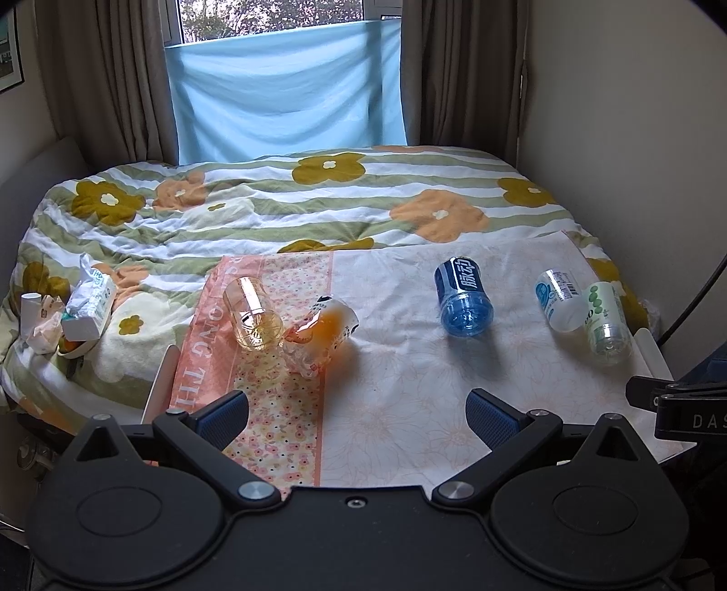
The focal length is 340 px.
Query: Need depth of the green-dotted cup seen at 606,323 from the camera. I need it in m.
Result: 0.344 meters
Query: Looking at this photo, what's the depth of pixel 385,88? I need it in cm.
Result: 135.5 centimeters
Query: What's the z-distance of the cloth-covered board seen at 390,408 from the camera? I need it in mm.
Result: 350 millimeters
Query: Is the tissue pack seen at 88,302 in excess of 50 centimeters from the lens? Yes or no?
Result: yes
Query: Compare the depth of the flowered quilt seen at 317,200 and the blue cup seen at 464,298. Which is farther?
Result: the flowered quilt
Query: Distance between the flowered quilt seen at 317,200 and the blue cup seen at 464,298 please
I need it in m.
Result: 0.754 meters
